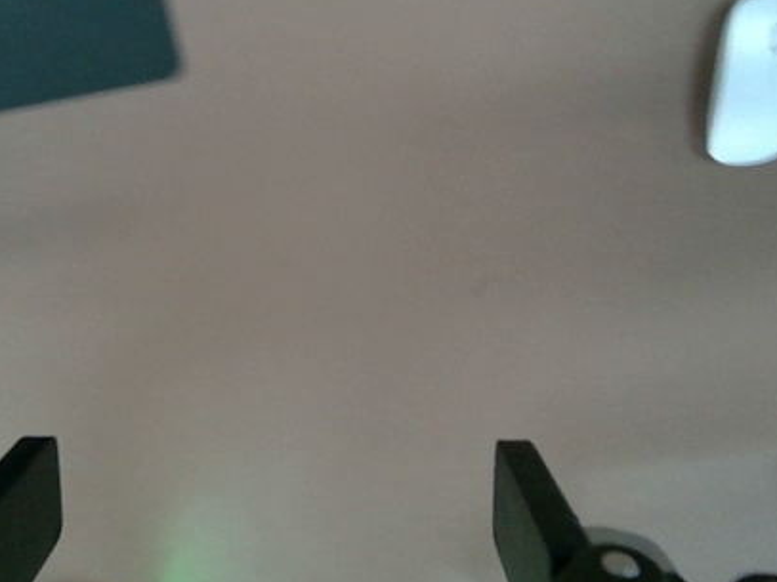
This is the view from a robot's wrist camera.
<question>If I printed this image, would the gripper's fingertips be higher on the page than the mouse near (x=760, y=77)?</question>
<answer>No</answer>
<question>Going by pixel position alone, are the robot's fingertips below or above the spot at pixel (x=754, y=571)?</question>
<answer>Above</answer>
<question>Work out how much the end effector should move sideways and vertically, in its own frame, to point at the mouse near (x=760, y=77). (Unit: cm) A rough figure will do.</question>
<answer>Right: 28cm and up: 11cm</answer>
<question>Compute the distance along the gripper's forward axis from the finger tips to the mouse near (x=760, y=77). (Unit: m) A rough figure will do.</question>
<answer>0.30m</answer>
